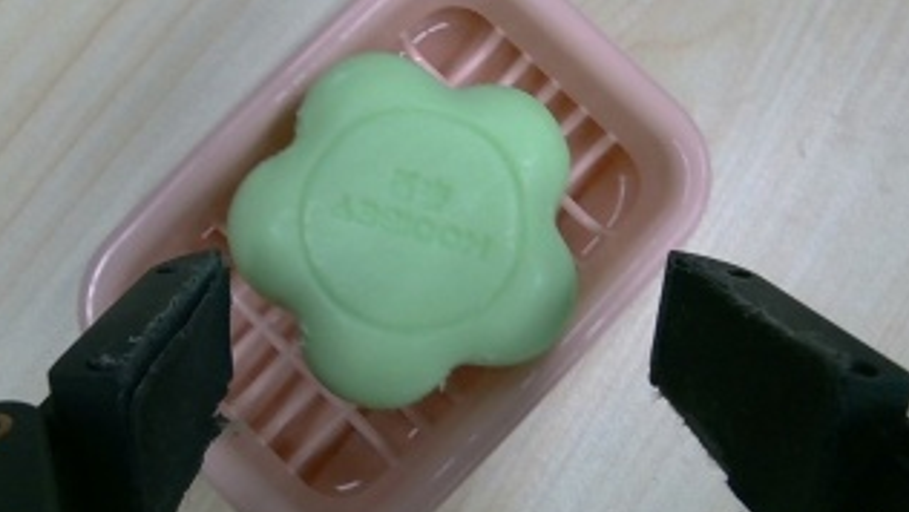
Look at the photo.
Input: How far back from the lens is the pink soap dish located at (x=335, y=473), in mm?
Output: 139 millimeters
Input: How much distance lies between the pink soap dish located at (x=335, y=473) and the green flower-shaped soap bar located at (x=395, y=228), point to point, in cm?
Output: 6.3 centimeters
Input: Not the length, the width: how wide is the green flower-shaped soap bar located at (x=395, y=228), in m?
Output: 0.063 meters
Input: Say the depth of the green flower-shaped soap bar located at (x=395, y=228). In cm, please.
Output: 10.8 centimeters
